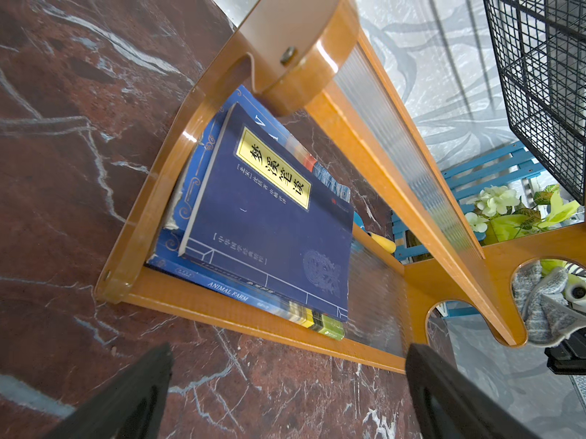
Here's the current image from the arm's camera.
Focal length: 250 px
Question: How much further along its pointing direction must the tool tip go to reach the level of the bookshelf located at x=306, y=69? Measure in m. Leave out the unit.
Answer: 0.019

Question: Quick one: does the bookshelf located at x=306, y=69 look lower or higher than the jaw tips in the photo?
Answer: higher

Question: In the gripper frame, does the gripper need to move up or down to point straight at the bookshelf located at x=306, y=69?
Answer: up

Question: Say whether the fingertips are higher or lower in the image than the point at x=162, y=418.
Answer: higher

